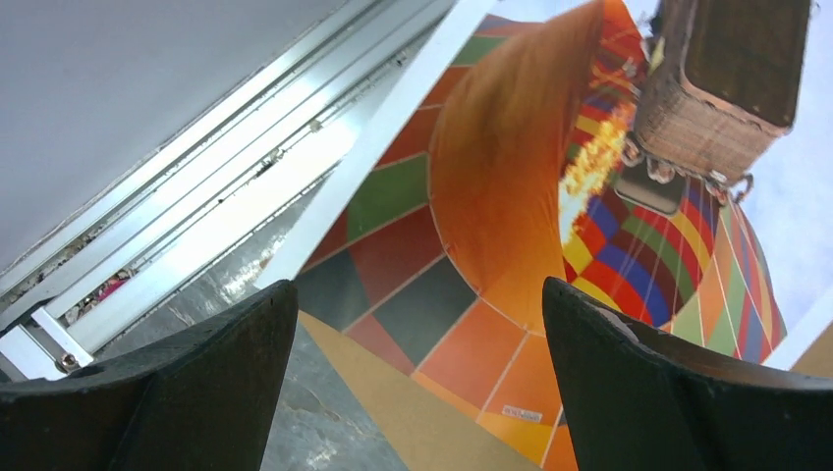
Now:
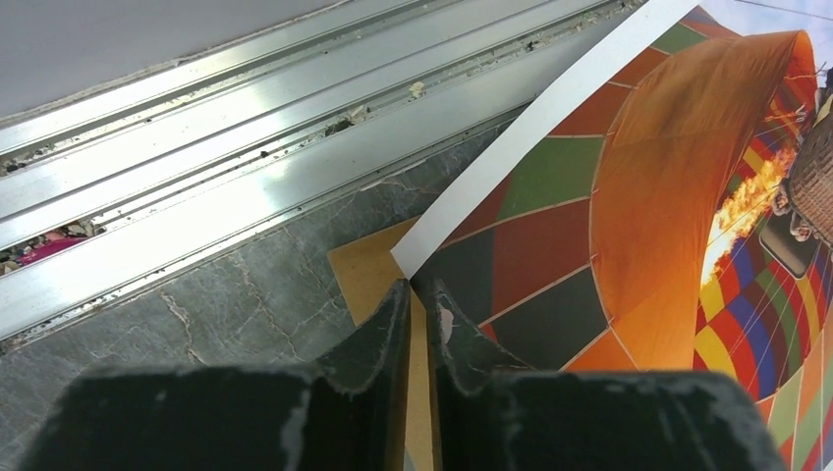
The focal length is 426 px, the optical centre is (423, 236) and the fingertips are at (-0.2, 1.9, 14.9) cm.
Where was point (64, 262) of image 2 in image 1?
[121, 295]
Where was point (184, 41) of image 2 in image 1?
[158, 134]
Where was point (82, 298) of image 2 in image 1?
[137, 314]
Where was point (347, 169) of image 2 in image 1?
[270, 203]
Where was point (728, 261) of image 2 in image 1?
[586, 219]
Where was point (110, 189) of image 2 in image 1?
[137, 243]
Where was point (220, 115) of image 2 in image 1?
[193, 177]
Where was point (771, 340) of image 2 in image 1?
[654, 275]
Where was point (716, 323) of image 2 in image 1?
[588, 273]
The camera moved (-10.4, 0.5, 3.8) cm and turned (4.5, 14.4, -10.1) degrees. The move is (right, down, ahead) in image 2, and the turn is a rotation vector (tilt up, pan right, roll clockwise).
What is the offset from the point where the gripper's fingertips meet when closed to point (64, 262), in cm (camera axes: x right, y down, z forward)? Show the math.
Same point in image 1: (121, 295)
Lens distortion: small
Without the rotation = (121, 295) rotated by (-4.5, -14.4, 10.1) degrees = (-96, 269)
Shift in x = -96 − 64 = -160 px
Pixels from centre = -96 − 423 = -519 px
Depth = (focal length × move right − pixels from centre × move ahead) ÷ shift = (426 × (-10.4) − (-519) × 3.8) ÷ (-160) = (-4430.4 − (-1972.2)) ÷ (-160) = -2458.2 ÷ (-160) = 15.4 cm
Right of the camera ≈ -13.2 cm
Down from the camera ≈ 0.9 cm
From the fingertips = (right, down, depth) − fingertips = (-13.2, 0.9, 15.4) − (-0.2, 1.9, 14.9) = (-13.0, -1.0, 0.5) cm
Between the fingers? no
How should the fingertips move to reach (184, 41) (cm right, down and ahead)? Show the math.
Same point in image 1: (158, 134)
Lens distortion: small
Without the rotation = (158, 134) rotated by (-4.5, -14.4, 10.1) degrees = (13, 87)
Shift in x = 13 − 184 = -171 px
Pixels from centre = 13 − 423 = -410 px
Depth = (focal length × move right − pixels from centre × move ahead) ÷ shift = (426 × (-10.4) − (-410) × 3.8) ÷ (-171) = (-4430.4 − (-1558)) ÷ (-171) = -2872.4 ÷ (-171) = 16.8 cm
Right of the camera ≈ -9.6 cm
Down from the camera ≈ -7.8 cm
From the fingertips = (right, down, depth) − fingertips = (-9.6, -7.8, 16.8) − (-0.2, 1.9, 14.9) = (-9.4, -9.7, 1.9) cm
Between the fingers? no
